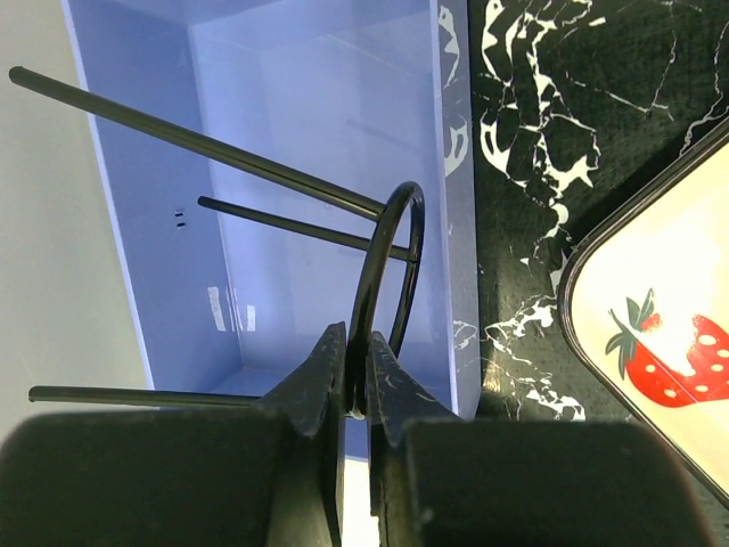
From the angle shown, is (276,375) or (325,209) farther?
(276,375)

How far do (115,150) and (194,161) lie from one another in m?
0.053

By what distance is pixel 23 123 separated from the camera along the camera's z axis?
260 mm

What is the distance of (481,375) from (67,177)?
0.940 feet

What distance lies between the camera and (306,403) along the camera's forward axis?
8.1cm

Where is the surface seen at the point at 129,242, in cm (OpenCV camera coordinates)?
(-11.9, -1.8, 22.2)

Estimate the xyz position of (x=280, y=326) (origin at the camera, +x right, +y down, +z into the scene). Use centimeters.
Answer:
(-5.5, 3.1, 28.6)

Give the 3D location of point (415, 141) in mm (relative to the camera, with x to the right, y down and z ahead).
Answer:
(25, -69, 226)

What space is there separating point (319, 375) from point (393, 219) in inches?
2.07

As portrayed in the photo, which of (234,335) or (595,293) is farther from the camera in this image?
(234,335)

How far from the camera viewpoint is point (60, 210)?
0.280 meters

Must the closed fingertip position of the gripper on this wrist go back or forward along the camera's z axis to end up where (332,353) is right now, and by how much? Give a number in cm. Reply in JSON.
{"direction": "back", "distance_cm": 3.8}

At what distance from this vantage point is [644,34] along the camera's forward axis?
0.184m

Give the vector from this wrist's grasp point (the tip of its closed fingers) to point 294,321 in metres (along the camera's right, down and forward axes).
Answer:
(-0.043, 0.009, 0.132)

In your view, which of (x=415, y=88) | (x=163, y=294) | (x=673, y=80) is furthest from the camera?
(x=163, y=294)

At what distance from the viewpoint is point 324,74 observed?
234 millimetres

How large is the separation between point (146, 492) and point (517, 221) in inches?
8.51

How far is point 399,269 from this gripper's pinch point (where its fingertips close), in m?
0.103

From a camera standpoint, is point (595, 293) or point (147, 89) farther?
point (147, 89)

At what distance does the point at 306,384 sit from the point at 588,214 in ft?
0.571

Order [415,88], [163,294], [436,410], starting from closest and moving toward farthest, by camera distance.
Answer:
[436,410]
[415,88]
[163,294]

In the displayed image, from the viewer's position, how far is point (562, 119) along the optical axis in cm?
20.3

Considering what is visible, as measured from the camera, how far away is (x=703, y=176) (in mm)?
178

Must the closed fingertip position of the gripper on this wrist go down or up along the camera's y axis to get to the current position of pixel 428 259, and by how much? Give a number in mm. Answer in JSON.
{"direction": "up", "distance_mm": 29}

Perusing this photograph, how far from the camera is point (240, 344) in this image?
30.1cm

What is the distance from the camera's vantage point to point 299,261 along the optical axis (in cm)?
26.9

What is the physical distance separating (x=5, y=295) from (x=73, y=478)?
28.5 centimetres
